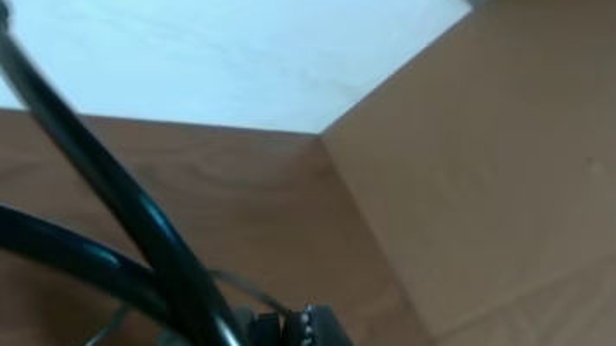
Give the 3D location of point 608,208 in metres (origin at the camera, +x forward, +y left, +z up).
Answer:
(0.809, -0.419, -0.049)

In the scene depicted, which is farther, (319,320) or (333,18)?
(333,18)

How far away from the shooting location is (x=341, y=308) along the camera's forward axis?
2.679 feet

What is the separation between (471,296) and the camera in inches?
36.42

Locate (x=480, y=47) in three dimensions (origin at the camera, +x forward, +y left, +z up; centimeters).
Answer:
(89.8, -27.3, 20.0)

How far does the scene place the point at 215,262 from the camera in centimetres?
66.9

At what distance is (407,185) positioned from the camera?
3.205ft

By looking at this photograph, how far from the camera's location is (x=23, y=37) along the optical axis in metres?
0.483

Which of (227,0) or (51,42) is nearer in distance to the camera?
(51,42)

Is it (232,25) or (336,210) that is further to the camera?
(336,210)

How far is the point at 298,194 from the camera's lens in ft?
2.957

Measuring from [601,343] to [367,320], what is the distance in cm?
32.8

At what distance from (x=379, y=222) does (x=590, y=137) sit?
14.32 inches

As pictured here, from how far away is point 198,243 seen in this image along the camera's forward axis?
0.665m

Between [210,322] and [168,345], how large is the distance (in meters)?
0.263

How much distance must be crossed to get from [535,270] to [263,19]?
55.5 cm

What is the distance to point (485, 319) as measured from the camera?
0.915 meters

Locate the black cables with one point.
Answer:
(96, 179)
